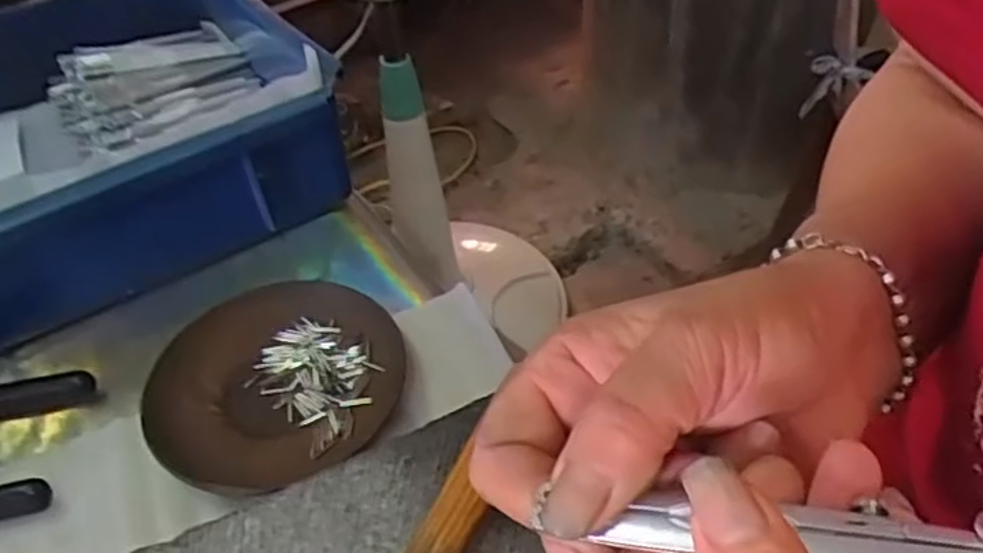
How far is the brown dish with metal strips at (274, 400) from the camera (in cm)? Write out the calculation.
Endpoints: (144, 385), (404, 384)
Physical size ≈ 12.2 cm
Size in pixels = √((404 − 144)² + (385 − 384)²) = 260 px
Focal length ≈ 790 px
Distance from the camera = focal length × physical size ÷ size in pixels = 790 × 12.2 ÷ 260 = 37.1 cm
